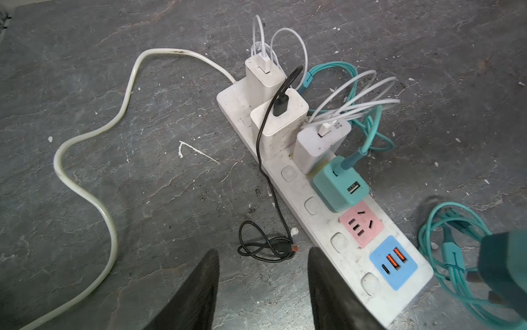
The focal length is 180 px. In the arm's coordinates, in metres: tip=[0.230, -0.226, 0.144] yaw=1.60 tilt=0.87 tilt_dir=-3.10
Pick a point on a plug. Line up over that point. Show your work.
Plug: pixel (339, 184)
Going straight down, the gripper lands at: (264, 251)
Error right in the image ≈ 0.068 m
Error up in the image ≈ 0.051 m
Image right, in the arm's axes = (cos(yaw), sin(yaw)) = (cos(1.60), sin(1.60)) = (-0.029, 1.000)
Image up, in the arm's axes = (-sin(yaw), cos(yaw)) = (-1.000, -0.029)
Move = error right × image right + error up × image up = 0.068 × (-0.029, 1.000) + 0.051 × (-1.000, -0.029) = (-0.053, 0.067) m
Goal = tip + move = (0.230, -0.226) + (-0.053, 0.067) = (0.177, -0.159) m
Length of the move = √((-0.053)² + 0.067²) = 0.085 m
Lined up to begin with (within 0.02 m)? 0.085 ≥ 0.02, so no
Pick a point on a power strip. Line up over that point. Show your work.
Power strip: pixel (385, 300)
Going straight down, the gripper lands at: (264, 251)
Error right in the image ≈ 0.112 m
Error up in the image ≈ -0.039 m
Image right, in the arm's axes = (cos(yaw), sin(yaw)) = (cos(1.60), sin(1.60)) = (-0.029, 1.000)
Image up, in the arm's axes = (-sin(yaw), cos(yaw)) = (-1.000, -0.029)
Move = error right × image right + error up × image up = 0.112 × (-0.029, 1.000) + (-0.039) × (-1.000, -0.029) = (0.036, 0.113) m
Goal = tip + move = (0.230, -0.226) + (0.036, 0.113) = (0.266, -0.113) m
Length of the move = √(0.036² + 0.113²) = 0.119 m
Lined up to begin with (within 0.02 m)? 0.119 ≥ 0.02, so no
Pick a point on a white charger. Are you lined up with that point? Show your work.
White charger: pixel (315, 148)
Going straight down, the gripper lands at: (264, 251)
Error right in the image ≈ 0.048 m
Error up in the image ≈ 0.083 m
Image right, in the arm's axes = (cos(yaw), sin(yaw)) = (cos(1.60), sin(1.60)) = (-0.029, 1.000)
Image up, in the arm's axes = (-sin(yaw), cos(yaw)) = (-1.000, -0.029)
Move = error right × image right + error up × image up = 0.048 × (-0.029, 1.000) + 0.083 × (-1.000, -0.029) = (-0.084, 0.046) m
Goal = tip + move = (0.230, -0.226) + (-0.084, 0.046) = (0.146, -0.180) m
Length of the move = √((-0.084)² + 0.046²) = 0.096 m
Lined up (within 0.02 m)? 0.096 ≥ 0.02, so no
